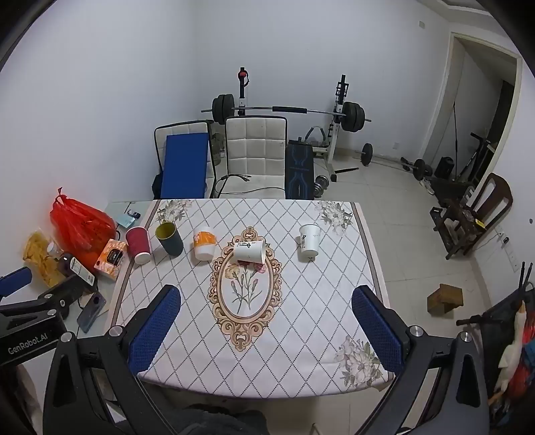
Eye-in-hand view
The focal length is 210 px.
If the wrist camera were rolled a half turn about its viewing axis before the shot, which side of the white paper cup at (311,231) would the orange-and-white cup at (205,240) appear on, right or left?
right
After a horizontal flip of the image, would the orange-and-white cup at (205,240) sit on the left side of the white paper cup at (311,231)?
no
